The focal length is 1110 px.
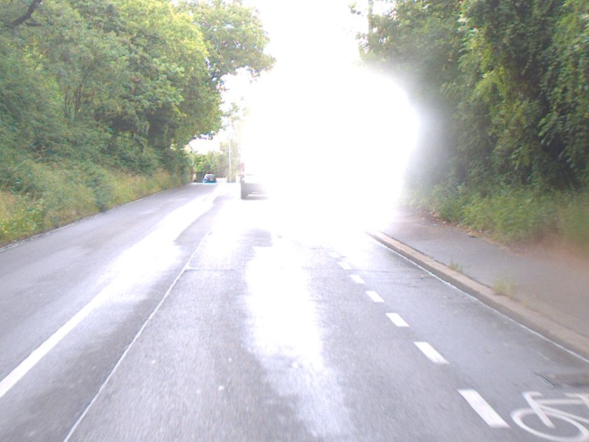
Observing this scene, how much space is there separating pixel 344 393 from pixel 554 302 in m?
4.68

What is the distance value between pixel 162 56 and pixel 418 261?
162 feet

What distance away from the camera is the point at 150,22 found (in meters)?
56.3

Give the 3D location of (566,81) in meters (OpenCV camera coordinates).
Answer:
(4.31, -2.09, 17.48)

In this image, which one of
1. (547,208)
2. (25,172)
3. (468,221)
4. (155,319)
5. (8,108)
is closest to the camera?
(155,319)

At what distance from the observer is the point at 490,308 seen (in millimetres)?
11965

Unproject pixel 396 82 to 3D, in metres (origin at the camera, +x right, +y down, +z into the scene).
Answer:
(2.52, -3.28, 27.40)

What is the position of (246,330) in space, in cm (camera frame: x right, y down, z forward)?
(-43, 94, 1007)

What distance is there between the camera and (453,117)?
2970 cm

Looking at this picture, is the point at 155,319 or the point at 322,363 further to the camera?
the point at 155,319

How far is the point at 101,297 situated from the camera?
1281 cm

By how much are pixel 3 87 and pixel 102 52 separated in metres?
16.1

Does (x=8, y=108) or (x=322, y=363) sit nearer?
(x=322, y=363)

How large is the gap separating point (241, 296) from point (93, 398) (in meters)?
5.64

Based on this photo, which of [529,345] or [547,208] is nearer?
[529,345]

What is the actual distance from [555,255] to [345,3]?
13.3 meters

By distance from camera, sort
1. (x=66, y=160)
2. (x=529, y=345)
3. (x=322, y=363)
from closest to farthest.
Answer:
(x=322, y=363) → (x=529, y=345) → (x=66, y=160)

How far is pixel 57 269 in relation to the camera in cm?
1696

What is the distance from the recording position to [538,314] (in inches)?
428

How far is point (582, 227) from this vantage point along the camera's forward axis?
1540 cm

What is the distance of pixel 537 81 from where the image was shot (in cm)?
2074

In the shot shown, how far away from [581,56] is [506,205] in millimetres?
4054

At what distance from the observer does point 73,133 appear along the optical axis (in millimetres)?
41440
